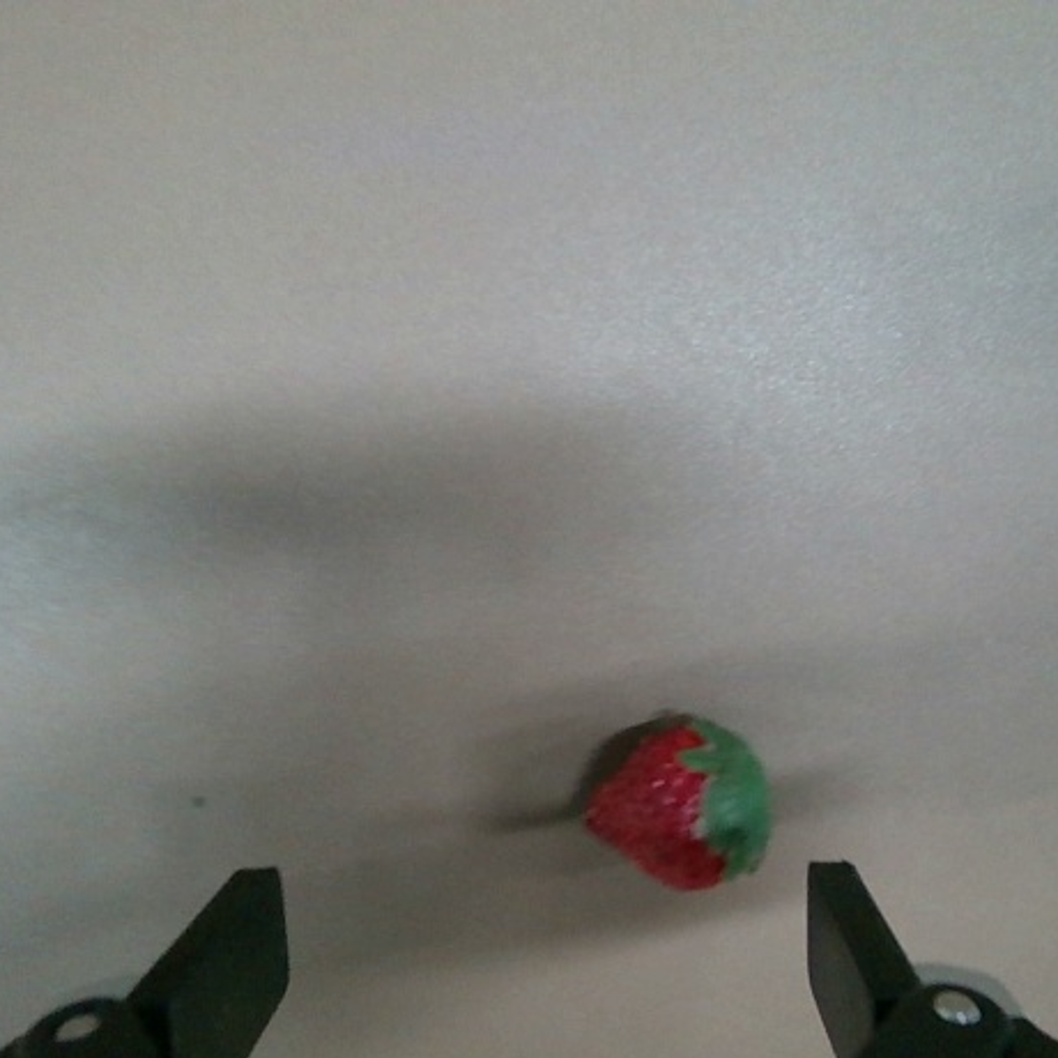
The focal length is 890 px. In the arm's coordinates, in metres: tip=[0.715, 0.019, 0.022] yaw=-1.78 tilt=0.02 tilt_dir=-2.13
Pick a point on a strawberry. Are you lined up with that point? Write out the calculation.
Strawberry: pixel (684, 806)
Spot straight below the gripper: (552, 820)
Offset right in the image ≈ 0.027 m
Offset up in the image ≈ 0.010 m
Image right, in the arm's axes = (cos(yaw), sin(yaw)) = (cos(-1.78), sin(-1.78)) = (-0.208, -0.978)
Image up, in the arm's axes = (-sin(yaw), cos(yaw)) = (0.978, -0.208)
Move = offset right * image right + offset up * image up = 0.027 * (-0.208, -0.978) + 0.010 * (0.978, -0.208) = (0.004, -0.028) m
Target = tip + move = (0.715, 0.019) + (0.004, -0.028) = (0.719, -0.009) m
Distance to move = sqrt(0.004^2 + (-0.028)^2) = 0.028 m
Lined up (within 0.02 m)? 0.028 >= 0.02, so no
